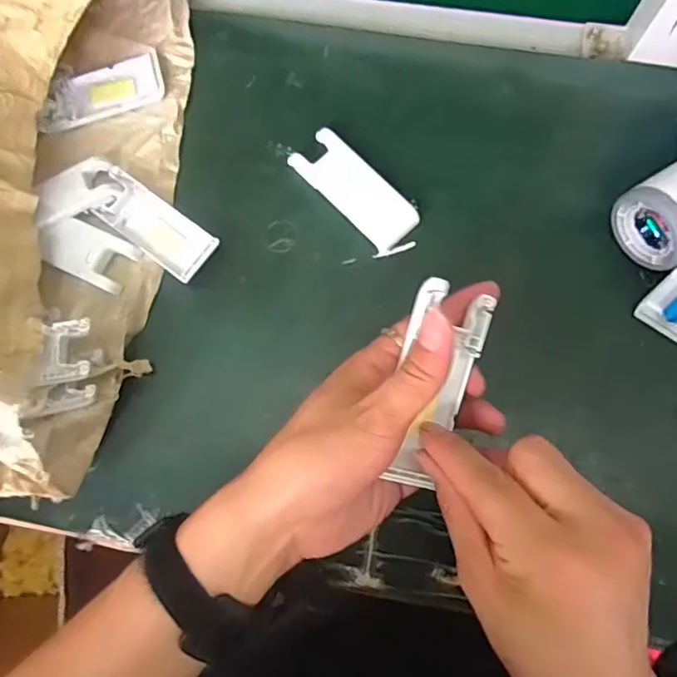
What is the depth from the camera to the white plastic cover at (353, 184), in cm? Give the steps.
Edges: (315, 138), (414, 242)
Real size across the view ≈ 10.6 cm
Apparent size = sqrt((414 - 315)^2 + (242 - 138)^2) = 144 px
Focal length ≈ 550 px
Depth = focal length * real size / apparent size = 550 * 10.6 / 144 = 40.5 cm
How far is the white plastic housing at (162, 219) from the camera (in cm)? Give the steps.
Edges: (89, 181), (204, 263)
Real size across the view ≈ 10.3 cm
Apparent size = sqrt((204 - 89)^2 + (263 - 181)^2) = 141 px
Depth = focal length * real size / apparent size = 550 * 10.3 / 141 = 40.2 cm
